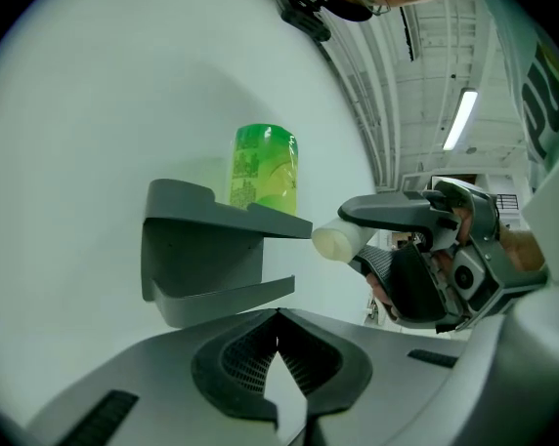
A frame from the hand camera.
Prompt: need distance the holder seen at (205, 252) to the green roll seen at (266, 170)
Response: around 11.7 cm

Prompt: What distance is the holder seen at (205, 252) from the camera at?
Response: around 16.3 cm

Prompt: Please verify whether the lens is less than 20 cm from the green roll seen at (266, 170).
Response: yes

